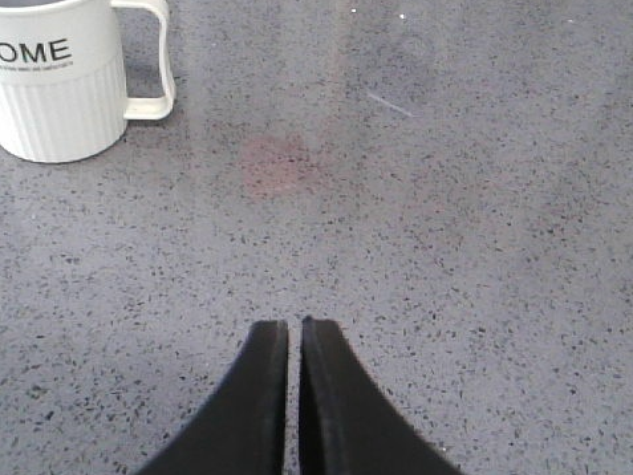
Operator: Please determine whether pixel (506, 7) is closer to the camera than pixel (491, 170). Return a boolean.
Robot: false
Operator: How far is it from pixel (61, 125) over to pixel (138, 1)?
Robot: In the real scene, pixel (61, 125) and pixel (138, 1) are separated by 7.7 centimeters, point to point.
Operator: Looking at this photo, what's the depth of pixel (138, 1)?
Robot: The camera is separated from pixel (138, 1) by 32.8 centimeters.
